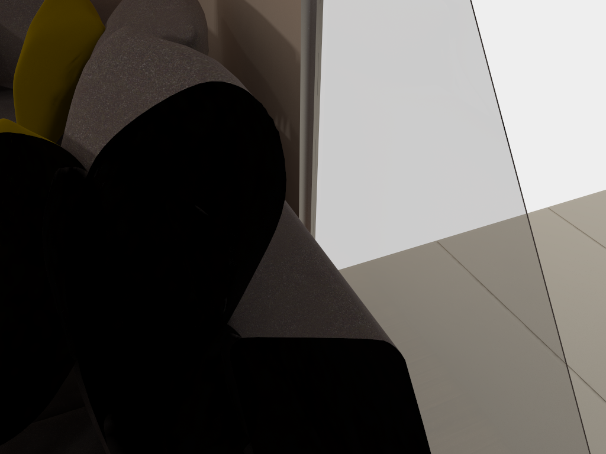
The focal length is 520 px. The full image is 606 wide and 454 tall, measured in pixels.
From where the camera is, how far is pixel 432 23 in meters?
0.97

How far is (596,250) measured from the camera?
2.26 m

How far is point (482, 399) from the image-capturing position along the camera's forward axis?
1.11 m

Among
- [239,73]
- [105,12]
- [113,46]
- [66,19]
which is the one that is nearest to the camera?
[113,46]

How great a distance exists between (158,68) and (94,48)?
69 cm

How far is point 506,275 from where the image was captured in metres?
0.95

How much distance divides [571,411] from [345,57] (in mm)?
907

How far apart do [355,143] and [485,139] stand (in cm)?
48

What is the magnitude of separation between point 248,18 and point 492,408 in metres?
1.39

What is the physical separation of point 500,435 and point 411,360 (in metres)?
0.32

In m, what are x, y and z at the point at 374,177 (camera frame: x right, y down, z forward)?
(0.18, -0.12, 1.31)

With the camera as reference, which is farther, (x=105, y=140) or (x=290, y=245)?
(x=290, y=245)

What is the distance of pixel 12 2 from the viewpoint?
1970 millimetres

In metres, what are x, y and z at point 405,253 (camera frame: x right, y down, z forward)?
(0.25, 0.06, 1.26)

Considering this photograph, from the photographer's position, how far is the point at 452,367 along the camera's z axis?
3.90 ft

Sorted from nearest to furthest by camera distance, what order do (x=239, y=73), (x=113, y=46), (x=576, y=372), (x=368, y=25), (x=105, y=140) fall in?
(x=105, y=140), (x=113, y=46), (x=368, y=25), (x=576, y=372), (x=239, y=73)

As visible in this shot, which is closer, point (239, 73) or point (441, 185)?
point (441, 185)

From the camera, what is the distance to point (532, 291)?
90 cm

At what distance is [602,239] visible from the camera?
2.32m

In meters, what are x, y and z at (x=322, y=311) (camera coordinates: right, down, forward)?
(0.03, 0.15, 0.91)

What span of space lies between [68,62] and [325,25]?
777 millimetres

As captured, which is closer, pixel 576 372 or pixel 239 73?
pixel 576 372

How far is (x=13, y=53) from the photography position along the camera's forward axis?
195 centimetres
